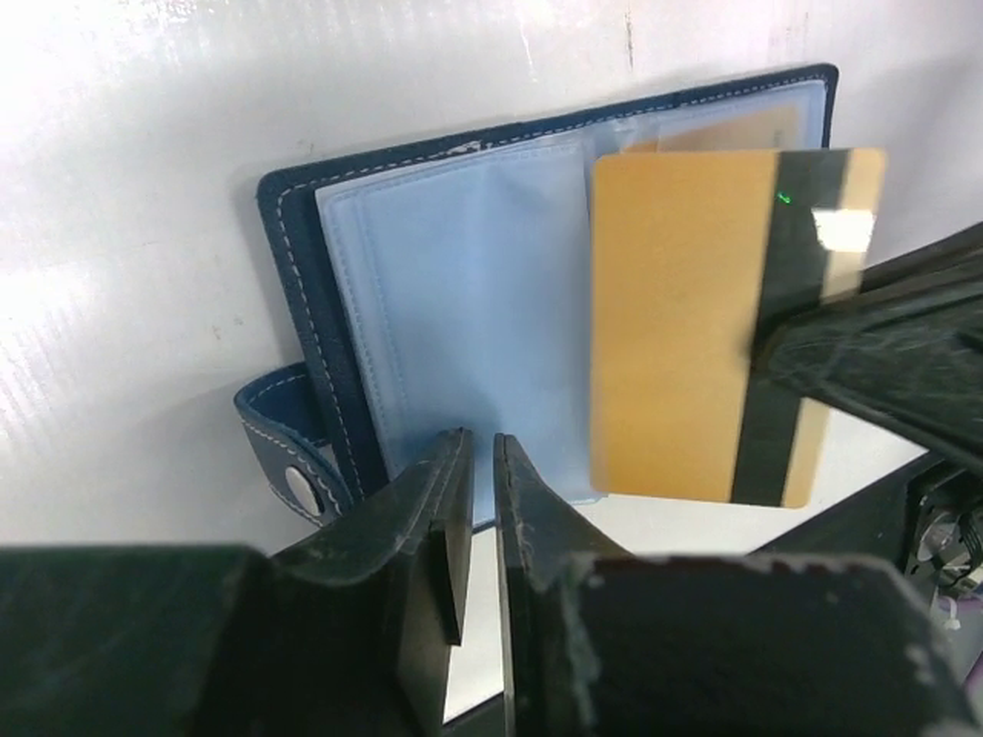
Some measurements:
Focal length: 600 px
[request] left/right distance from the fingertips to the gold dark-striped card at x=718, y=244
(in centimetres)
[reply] Right by 5cm.
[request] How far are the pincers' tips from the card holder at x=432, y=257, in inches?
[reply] 2in.
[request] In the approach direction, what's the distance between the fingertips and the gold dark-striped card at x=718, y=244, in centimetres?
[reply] 2cm.
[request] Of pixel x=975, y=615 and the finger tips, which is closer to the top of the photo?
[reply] The finger tips.
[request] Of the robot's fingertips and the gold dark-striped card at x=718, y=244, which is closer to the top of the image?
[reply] The gold dark-striped card at x=718, y=244.
